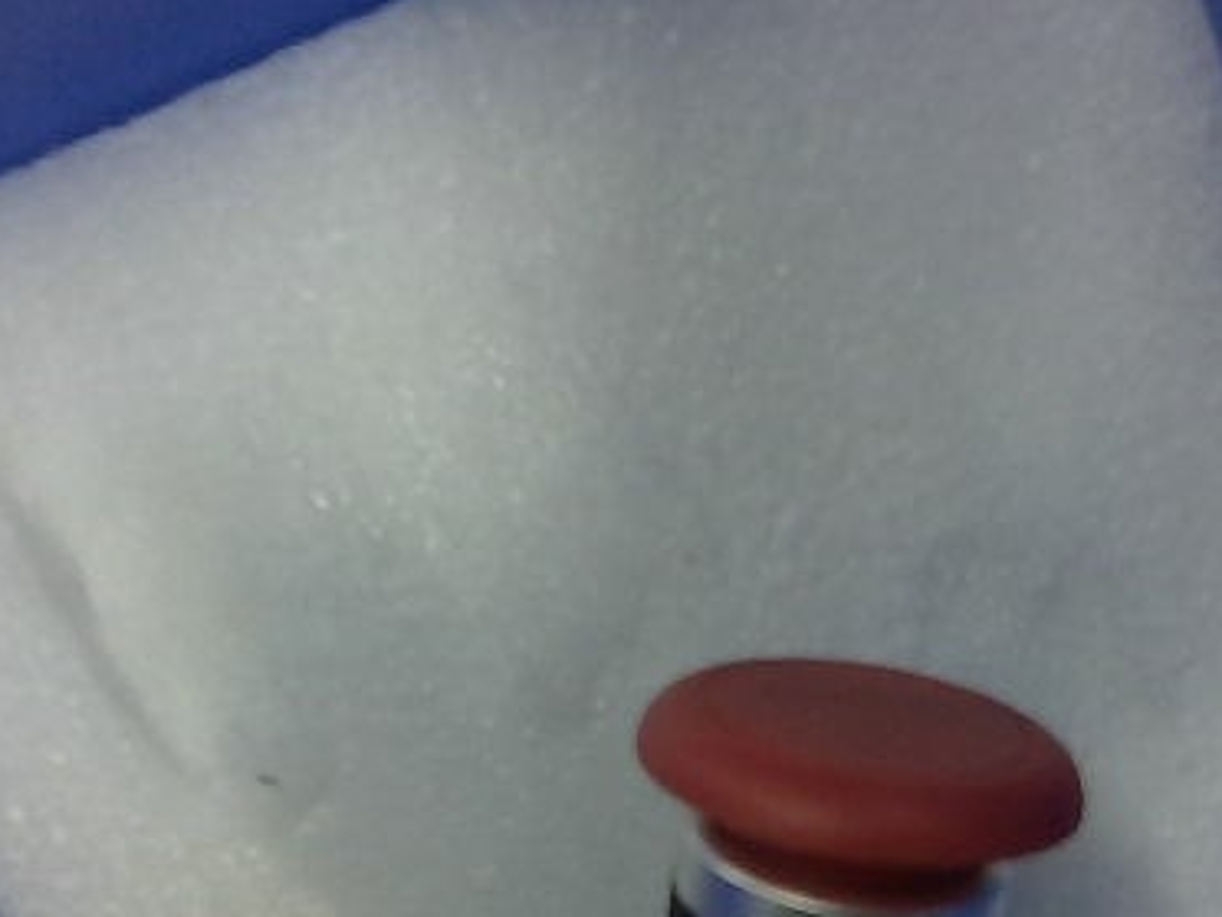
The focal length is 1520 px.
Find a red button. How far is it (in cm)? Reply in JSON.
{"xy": [859, 774], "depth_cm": 13.4}
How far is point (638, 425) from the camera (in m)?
0.16
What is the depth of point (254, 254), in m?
0.16
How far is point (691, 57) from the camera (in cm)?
15.4
